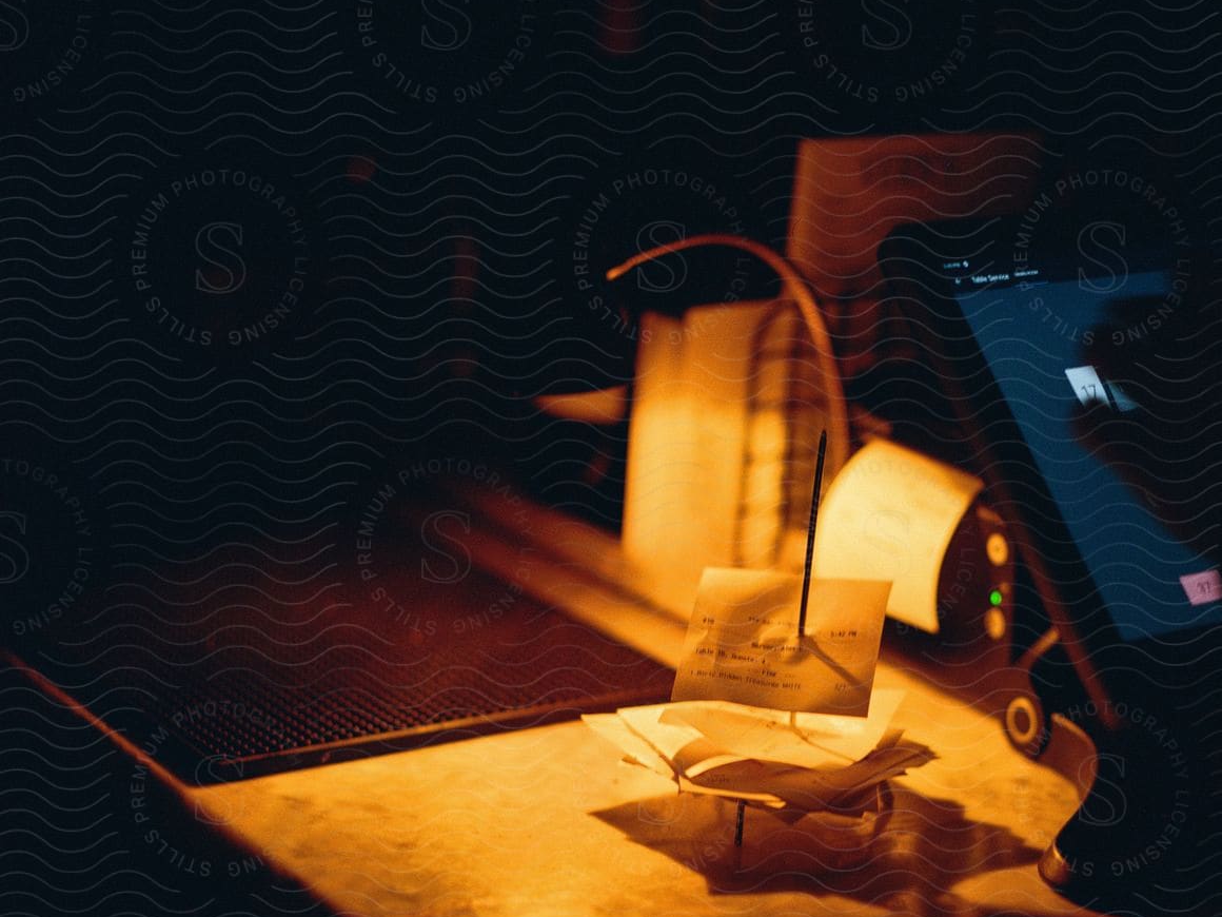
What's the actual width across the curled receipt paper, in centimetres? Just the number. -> 7.6
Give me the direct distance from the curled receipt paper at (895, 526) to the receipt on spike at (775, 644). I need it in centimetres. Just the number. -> 7.5
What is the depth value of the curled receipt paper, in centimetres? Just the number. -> 74.9
